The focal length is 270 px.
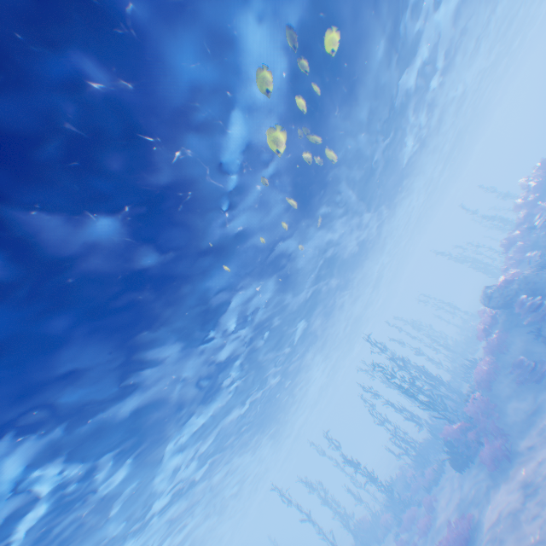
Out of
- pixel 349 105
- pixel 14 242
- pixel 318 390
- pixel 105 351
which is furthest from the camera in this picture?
pixel 318 390

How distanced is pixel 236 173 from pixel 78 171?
4.51 meters

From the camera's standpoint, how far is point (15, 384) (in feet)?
21.7

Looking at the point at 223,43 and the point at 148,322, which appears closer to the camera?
the point at 223,43

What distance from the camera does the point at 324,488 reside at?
27.6m

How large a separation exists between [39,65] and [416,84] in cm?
1967

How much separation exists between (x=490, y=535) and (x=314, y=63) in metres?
18.3

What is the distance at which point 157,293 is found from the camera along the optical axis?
344 inches

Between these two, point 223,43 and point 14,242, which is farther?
point 223,43

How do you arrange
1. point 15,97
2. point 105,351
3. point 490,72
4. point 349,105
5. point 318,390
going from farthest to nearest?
point 318,390
point 490,72
point 349,105
point 105,351
point 15,97

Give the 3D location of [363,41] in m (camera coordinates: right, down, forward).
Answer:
(3.60, -9.17, 10.81)

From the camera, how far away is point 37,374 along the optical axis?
6.94 m

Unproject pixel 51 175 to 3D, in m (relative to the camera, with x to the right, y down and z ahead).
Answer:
(-4.27, -1.89, 5.27)

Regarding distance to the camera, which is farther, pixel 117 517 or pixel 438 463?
pixel 438 463

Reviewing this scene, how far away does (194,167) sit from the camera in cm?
760

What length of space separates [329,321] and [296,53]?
2437 cm

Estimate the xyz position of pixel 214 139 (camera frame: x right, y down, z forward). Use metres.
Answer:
(-1.64, -3.76, 7.68)

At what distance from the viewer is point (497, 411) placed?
13.8 metres

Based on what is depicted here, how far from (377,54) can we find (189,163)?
1057 cm

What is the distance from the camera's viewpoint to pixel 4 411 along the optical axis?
6.73 meters

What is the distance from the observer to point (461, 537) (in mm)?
11594

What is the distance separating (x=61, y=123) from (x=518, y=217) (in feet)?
85.9

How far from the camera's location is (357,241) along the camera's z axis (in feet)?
76.2
